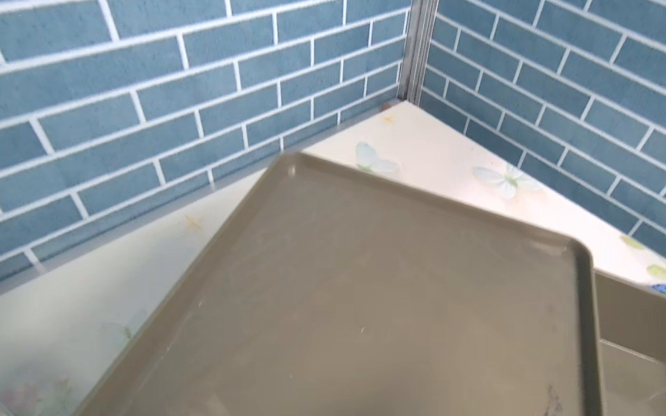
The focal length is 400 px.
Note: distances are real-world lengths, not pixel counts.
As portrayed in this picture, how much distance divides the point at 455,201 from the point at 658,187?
49.7 cm

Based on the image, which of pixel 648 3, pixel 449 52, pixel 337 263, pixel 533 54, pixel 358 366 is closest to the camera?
pixel 358 366

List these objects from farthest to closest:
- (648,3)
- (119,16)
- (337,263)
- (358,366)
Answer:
(648,3)
(119,16)
(337,263)
(358,366)

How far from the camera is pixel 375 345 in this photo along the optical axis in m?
0.17

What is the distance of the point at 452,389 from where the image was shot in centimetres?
15.9

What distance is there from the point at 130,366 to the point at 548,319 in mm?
191

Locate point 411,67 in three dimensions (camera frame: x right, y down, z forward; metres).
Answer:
(0.148, -0.235, 0.750)

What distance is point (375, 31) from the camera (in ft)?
2.19

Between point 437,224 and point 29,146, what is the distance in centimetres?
40.0

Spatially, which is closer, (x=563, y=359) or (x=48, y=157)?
(x=563, y=359)

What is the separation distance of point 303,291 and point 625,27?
0.56 m

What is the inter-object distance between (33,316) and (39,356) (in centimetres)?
4.5

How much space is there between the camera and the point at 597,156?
1.891ft

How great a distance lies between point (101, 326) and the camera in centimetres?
41.5

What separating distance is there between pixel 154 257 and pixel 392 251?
1.138 ft

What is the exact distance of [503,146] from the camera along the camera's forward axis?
69.9 centimetres

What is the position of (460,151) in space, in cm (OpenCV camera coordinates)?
(21.6, -8.7, 65.9)

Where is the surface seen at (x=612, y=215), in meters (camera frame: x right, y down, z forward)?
(0.458, 0.010, 0.588)

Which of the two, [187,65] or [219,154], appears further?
[219,154]

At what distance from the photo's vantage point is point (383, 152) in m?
0.64

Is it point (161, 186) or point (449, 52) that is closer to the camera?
point (161, 186)

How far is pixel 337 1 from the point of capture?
1.937 feet

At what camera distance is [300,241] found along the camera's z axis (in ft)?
0.72
